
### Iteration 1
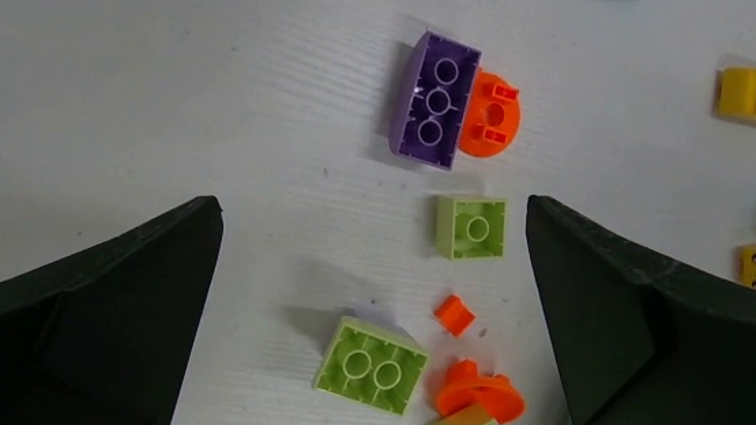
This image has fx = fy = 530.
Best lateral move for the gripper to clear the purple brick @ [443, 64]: left.
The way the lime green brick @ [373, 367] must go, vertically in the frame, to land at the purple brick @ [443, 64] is up.

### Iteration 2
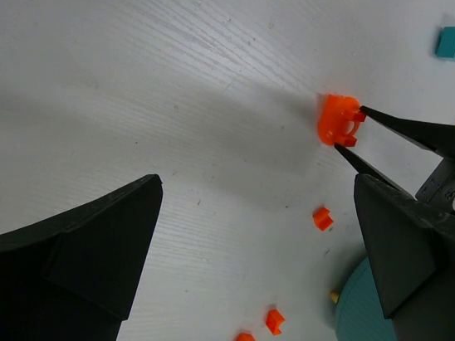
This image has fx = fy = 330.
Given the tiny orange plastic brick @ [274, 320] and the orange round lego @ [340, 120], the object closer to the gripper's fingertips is the orange round lego.
